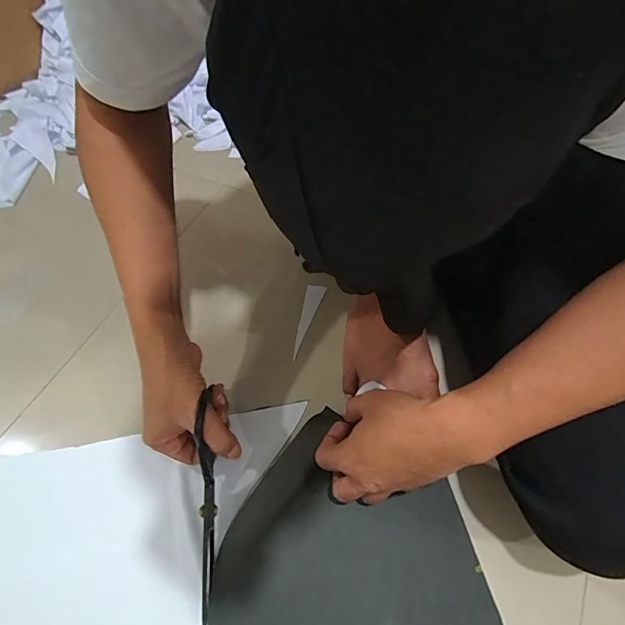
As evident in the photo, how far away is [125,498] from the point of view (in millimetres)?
442

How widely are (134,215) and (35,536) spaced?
33.0 cm

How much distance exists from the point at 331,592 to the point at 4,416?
413 mm

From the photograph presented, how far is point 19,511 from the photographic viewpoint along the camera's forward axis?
1.413 feet

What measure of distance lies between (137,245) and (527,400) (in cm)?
35.2

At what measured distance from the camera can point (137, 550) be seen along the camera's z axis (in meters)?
0.416

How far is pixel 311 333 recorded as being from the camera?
547 millimetres

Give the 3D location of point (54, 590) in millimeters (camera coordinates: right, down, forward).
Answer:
(-241, 260, 396)

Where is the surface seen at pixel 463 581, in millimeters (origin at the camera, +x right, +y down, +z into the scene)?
(139, 249, 397)

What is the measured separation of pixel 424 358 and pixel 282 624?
288mm

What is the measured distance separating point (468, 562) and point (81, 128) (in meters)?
0.542

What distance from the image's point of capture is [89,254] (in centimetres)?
64.3

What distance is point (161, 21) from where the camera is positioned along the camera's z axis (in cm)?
30.1

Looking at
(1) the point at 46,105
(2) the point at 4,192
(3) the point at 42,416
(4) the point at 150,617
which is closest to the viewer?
(4) the point at 150,617

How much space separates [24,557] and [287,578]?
0.254 meters

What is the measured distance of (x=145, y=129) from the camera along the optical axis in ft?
1.365

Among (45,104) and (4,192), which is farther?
(45,104)

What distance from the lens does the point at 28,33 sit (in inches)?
33.92

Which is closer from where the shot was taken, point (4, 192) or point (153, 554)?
point (153, 554)

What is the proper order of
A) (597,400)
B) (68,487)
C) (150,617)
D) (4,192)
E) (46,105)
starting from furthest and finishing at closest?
(46,105)
(4,192)
(68,487)
(150,617)
(597,400)

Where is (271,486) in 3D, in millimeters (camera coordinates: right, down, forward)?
(-41, 173, 428)

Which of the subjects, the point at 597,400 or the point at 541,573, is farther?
the point at 541,573

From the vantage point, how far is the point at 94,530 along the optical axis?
0.427m
